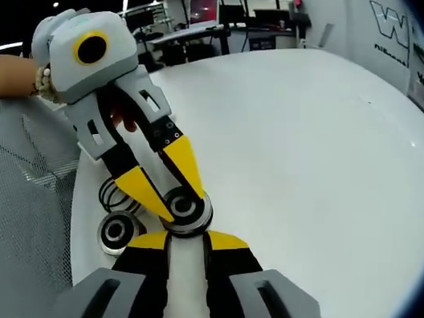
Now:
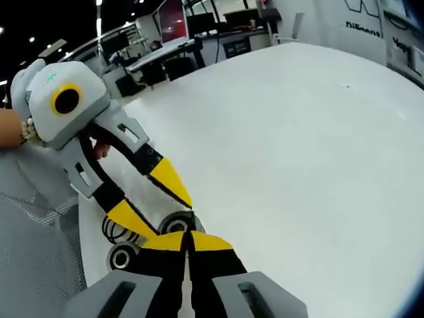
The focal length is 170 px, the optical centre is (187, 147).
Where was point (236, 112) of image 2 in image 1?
[259, 100]
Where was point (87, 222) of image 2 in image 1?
[82, 190]
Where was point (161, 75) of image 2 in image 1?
[181, 58]
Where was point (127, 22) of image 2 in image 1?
[154, 1]
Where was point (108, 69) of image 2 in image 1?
hidden
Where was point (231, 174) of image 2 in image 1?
[249, 159]
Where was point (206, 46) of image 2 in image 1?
[233, 36]
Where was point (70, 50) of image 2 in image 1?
hidden
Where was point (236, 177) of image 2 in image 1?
[253, 163]
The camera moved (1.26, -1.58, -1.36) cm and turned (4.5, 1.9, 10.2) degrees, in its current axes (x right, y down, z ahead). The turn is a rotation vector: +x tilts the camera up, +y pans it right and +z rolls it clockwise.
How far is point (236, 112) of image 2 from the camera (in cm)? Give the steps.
Match in image 1: (259, 100)
Lens distortion: too large to triangulate
Depth ≈ 28.8 cm
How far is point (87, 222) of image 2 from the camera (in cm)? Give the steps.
Match in image 1: (82, 190)
Lens distortion: too large to triangulate
Depth ≈ 18.9 cm
